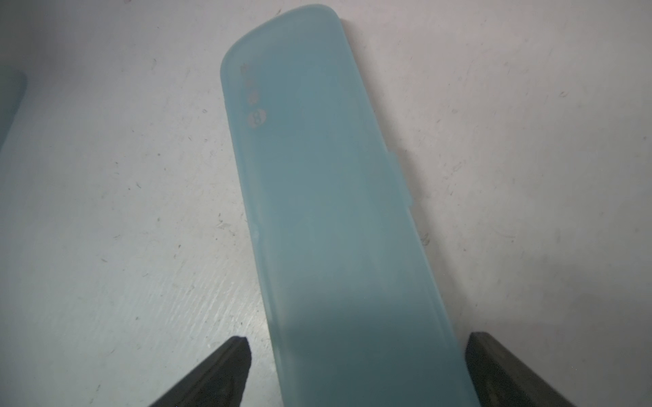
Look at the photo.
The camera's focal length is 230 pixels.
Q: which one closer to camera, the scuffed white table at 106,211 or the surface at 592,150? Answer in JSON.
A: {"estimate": "surface at 592,150"}
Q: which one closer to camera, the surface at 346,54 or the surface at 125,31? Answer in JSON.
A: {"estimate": "surface at 346,54"}
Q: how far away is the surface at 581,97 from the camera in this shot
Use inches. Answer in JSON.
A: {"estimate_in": 4.2}
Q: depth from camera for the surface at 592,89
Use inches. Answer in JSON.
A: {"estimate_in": 4.2}
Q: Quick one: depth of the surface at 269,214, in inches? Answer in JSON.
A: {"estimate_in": 4.9}
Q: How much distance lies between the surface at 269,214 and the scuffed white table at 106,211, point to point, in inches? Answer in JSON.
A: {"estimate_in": 4.7}
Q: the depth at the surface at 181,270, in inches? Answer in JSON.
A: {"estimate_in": 5.2}
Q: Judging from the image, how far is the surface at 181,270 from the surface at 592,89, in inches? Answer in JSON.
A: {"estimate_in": 9.0}
